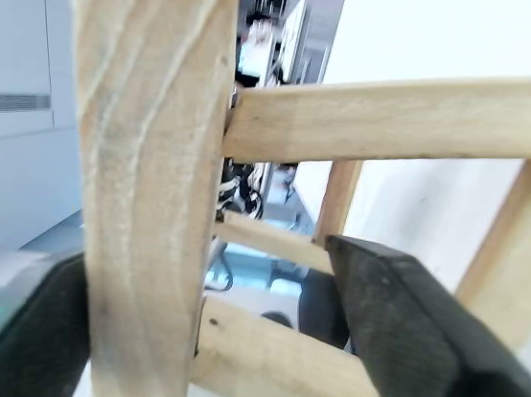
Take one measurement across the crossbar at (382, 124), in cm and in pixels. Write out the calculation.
Real size ≈ 2.0 cm
Edges: (382, 83), (382, 157)
Size in pixels = 157 - 83 = 74 px
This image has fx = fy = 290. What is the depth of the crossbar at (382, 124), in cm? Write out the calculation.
Depth = focal length × real size / size in pixels = 290 × 2.0 / 74 = 7.8 cm
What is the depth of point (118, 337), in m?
0.075
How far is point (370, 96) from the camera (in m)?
0.079
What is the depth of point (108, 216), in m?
0.069
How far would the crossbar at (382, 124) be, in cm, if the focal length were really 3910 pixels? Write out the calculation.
Depth = focal length × real size / size in pixels = 3910 × 2.0 / 74 = 105.7 cm
